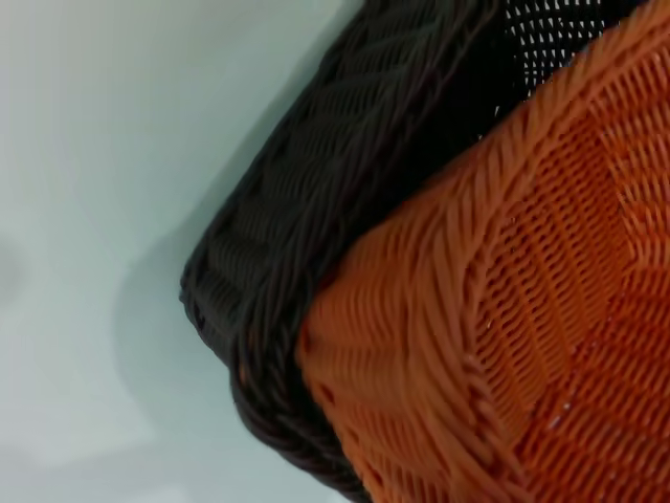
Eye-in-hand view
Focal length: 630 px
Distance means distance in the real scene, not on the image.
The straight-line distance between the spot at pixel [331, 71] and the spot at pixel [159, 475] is 8 inches.
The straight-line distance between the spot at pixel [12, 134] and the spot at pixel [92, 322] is 3 inches.
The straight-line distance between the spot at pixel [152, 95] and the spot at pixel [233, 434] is 7 inches.
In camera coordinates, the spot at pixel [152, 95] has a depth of 10 inches.
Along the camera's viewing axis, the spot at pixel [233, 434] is 13 inches out.
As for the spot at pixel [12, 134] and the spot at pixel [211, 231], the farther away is the spot at pixel [211, 231].
